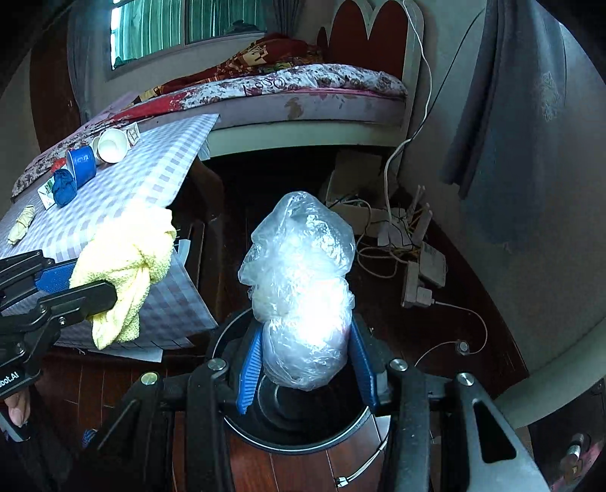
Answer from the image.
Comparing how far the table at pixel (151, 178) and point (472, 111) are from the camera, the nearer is the table at pixel (151, 178).
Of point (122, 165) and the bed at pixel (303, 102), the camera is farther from the bed at pixel (303, 102).
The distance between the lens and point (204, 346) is 0.42 metres.
